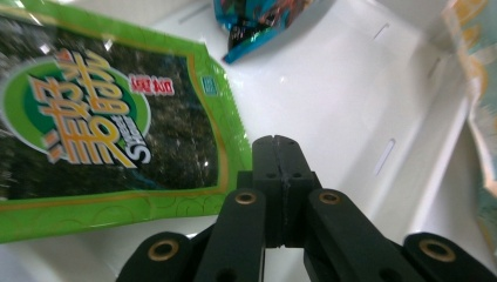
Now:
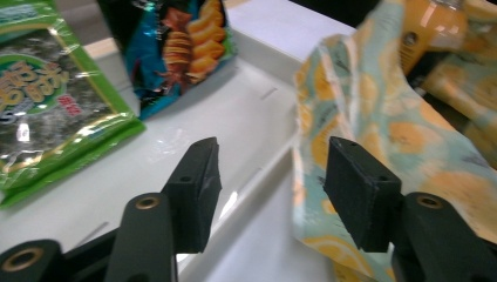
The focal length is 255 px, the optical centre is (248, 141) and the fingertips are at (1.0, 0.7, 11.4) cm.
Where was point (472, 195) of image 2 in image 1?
out of view
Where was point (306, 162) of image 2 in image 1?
[493, 143]
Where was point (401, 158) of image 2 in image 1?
out of view
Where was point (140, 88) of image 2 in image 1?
[232, 13]
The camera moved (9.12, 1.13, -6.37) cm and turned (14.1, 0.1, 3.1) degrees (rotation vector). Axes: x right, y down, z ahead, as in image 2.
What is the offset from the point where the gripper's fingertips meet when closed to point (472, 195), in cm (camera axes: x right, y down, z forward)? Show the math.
In image 1: out of view, so can't triangulate
Estimated depth ≈ 13.4 cm
Right of the camera = (x - centre x) * depth / focal length = (472 - 248) * 13.4 / 255 = 11.8 cm
Down from the camera = (y - centre y) * depth / focal length = (195 - 141) * 13.4 / 255 = 2.8 cm
Offset = (right, down, depth) - fingertips = (11.8, 2.8, 13.4) - (1.0, 0.7, 11.4) = (10.8, 2.1, 2.0) cm
If I closed now, would that point be between the fingertips? no
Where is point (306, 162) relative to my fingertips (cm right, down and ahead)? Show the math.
In image 1: (493, 143)
Lens distortion: small
With the camera's turn undone = (493, 143) rotated by (-14.1, -0.1, -3.1) degrees = (500, 193)
Disparity in x = 500 - 306 = 194 px
Pixels from centre = 500 - 248 = 252 px
Depth = (focal length * move right - pixels from centre * move ahead) / disparity = (255 * 9.12 - 252 * (-6.37)) / 194 = (2325.6 - (-1605.24)) / 194 = 3930.84 / 194 = 20.3 cm
Right of the camera = (x - centre x) * depth / focal length = (306 - 248) * 20.3 / 255 = 4.6 cm
Down from the camera = (y - centre y) * depth / focal length = (162 - 141) * 20.3 / 255 = 1.7 cm
Offset = (right, down, depth) - fingertips = (4.6, 1.7, 20.3) - (1.0, 0.7, 11.4) = (3.6, 1.0, 8.9) cm
If I closed now, would that point be between the fingertips? no
